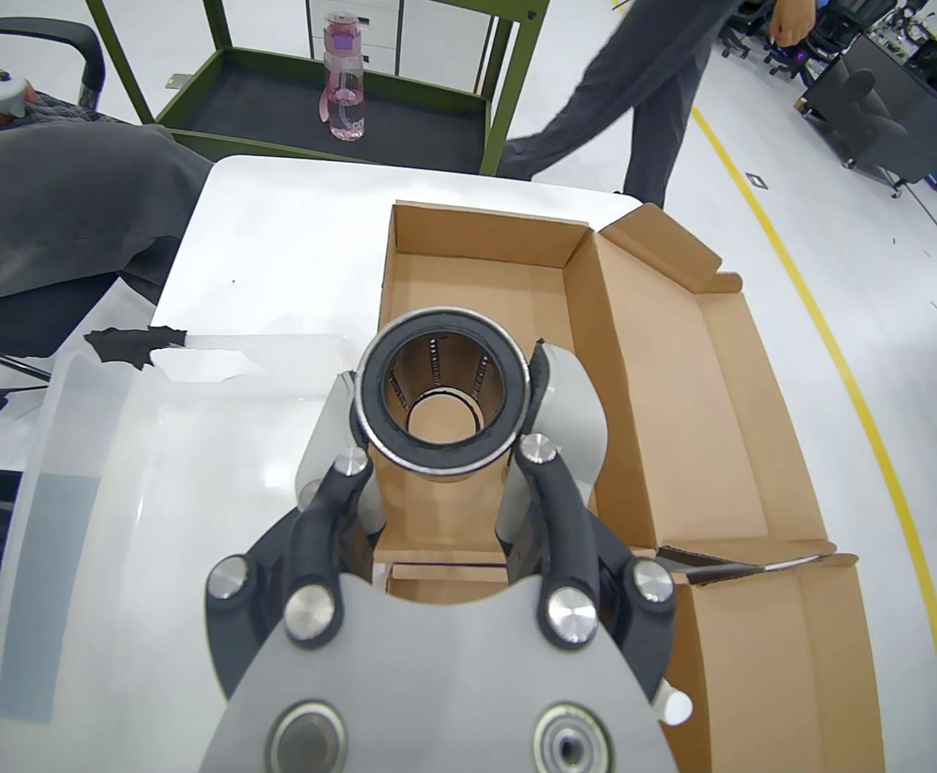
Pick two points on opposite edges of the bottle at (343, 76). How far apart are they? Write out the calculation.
Physical size: about 7.0 cm
Opposite edges: (326, 76), (362, 76)
Apparent size = 362 - 326 = 36 px
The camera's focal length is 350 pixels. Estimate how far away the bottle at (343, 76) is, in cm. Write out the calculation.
Distance = focal length * physical size / apparent size = 350 * 7.0 / 36 = 68.1 cm
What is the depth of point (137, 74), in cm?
133.3
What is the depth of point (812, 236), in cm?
167.1
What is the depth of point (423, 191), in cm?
45.3
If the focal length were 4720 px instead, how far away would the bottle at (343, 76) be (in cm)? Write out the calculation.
Distance = focal length * physical size / apparent size = 4720 * 7.0 / 36 = 917.8 cm
